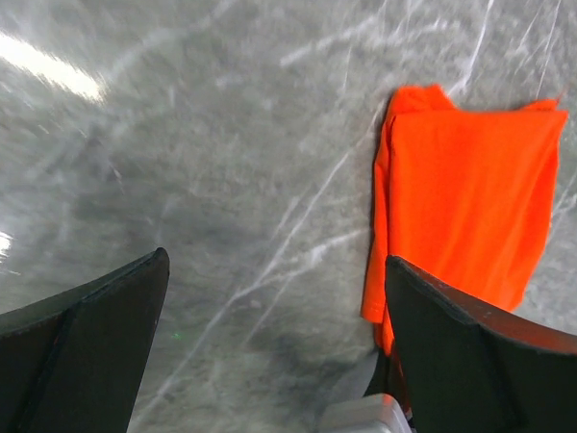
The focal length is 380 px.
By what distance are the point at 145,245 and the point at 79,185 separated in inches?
1.84

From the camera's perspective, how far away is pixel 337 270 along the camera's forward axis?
285 mm

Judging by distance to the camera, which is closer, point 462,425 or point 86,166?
point 462,425

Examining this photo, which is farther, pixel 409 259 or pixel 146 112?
pixel 409 259

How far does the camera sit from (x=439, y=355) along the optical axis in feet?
0.308

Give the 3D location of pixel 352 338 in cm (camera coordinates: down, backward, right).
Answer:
(10.0, -30.8, 5.3)

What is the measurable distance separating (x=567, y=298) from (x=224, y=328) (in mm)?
495

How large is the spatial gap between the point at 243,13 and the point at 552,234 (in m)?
0.434

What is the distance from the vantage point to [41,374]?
7.5cm

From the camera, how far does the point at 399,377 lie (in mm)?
271

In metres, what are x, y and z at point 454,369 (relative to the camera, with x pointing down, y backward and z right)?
(0.035, -0.085, 0.038)

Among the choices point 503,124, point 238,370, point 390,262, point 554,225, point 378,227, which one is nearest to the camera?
point 390,262

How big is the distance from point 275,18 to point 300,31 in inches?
0.71

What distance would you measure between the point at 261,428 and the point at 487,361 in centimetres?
25.3

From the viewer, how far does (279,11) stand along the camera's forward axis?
22.2cm

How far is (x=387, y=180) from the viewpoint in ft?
0.898

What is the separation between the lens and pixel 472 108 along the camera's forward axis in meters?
0.326

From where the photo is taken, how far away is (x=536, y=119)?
0.328m

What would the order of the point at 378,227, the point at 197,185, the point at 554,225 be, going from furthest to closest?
the point at 554,225, the point at 378,227, the point at 197,185

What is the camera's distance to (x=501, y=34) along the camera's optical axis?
1.071 ft

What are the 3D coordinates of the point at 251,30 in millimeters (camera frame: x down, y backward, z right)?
(-107, -216, -21)

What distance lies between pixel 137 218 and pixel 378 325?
0.682 ft

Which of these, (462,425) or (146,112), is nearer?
(462,425)
